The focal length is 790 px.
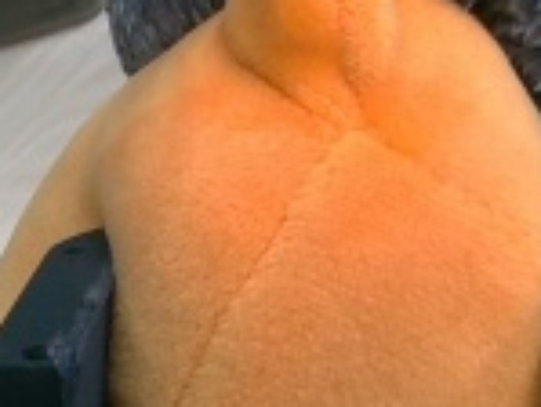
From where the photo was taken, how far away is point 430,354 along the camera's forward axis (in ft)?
0.26

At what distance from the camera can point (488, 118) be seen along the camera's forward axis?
8.7 centimetres

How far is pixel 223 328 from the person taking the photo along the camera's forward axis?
0.254 ft

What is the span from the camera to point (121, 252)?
0.09m

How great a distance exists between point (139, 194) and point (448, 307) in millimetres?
35

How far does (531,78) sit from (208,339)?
0.07 metres

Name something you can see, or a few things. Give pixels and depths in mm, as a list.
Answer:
- toy (317, 343): 77 mm

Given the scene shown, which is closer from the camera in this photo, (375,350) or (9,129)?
(375,350)

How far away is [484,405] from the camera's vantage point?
79mm

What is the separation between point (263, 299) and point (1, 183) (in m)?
0.21

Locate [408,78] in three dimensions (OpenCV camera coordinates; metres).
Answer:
(0.015, -0.013, 0.086)

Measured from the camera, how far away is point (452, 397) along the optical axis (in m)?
0.08

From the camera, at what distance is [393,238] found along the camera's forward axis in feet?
0.27

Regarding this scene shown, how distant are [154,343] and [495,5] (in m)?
0.07

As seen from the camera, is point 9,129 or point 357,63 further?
point 9,129

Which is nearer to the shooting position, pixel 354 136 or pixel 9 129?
pixel 354 136

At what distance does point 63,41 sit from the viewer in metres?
0.33

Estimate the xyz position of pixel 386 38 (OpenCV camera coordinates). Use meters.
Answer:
(0.012, -0.018, 0.086)
